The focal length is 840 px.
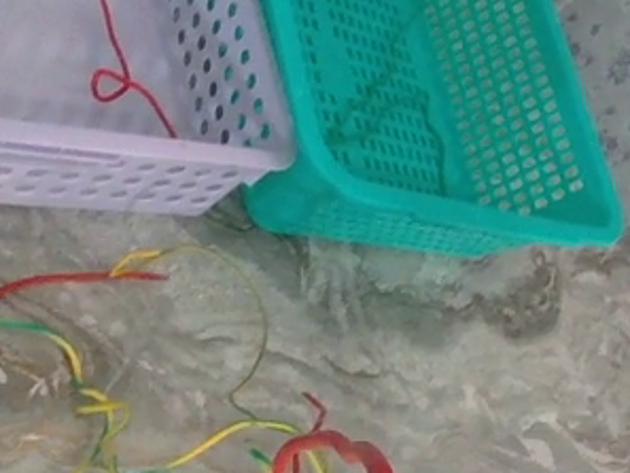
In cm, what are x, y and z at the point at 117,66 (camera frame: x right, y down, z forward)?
(-10.6, -9.1, 48.2)

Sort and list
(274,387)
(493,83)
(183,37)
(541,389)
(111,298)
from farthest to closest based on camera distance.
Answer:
(493,83) > (541,389) > (183,37) > (274,387) > (111,298)

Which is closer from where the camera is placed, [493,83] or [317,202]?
[317,202]

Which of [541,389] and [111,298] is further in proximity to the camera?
[541,389]

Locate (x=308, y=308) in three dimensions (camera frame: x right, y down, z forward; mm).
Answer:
(-3, 43, 488)

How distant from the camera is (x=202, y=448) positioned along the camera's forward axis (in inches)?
15.97

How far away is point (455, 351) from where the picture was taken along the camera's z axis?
1.793 feet

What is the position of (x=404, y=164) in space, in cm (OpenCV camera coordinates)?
(6.4, -5.0, 59.5)

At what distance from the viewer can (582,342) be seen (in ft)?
2.096

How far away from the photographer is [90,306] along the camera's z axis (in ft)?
1.341

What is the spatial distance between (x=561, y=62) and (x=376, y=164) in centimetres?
15.0

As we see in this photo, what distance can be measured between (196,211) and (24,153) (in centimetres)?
11.7

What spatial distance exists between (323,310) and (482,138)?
0.687ft

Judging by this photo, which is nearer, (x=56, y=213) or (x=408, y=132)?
(x=56, y=213)

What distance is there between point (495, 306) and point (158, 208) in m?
0.265

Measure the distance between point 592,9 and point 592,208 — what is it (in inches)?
16.58

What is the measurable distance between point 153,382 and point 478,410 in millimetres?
227

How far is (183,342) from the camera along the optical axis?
42.9cm

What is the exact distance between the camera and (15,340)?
1.245 feet

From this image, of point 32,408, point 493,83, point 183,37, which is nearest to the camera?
point 32,408

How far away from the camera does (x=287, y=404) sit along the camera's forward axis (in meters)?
0.447

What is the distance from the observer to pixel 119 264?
1.408 ft

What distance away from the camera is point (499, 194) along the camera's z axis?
1.975 feet
